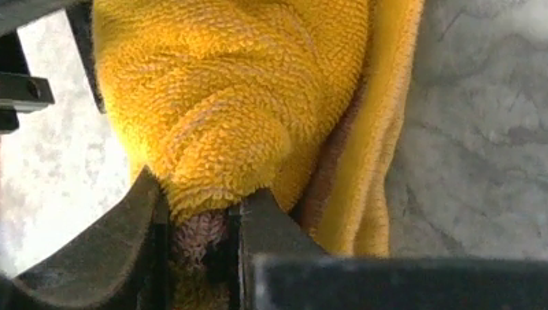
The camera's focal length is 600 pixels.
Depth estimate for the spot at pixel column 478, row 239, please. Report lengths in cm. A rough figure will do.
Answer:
About 14 centimeters
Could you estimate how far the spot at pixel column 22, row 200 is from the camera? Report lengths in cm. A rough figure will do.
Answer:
About 45 centimeters
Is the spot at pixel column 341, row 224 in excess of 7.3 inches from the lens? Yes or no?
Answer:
No
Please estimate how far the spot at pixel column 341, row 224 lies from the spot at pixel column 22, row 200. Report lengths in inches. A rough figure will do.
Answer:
About 15 inches
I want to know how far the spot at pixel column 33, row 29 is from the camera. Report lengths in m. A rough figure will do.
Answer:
About 0.41 meters
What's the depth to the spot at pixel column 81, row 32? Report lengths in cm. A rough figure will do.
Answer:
About 19 centimeters
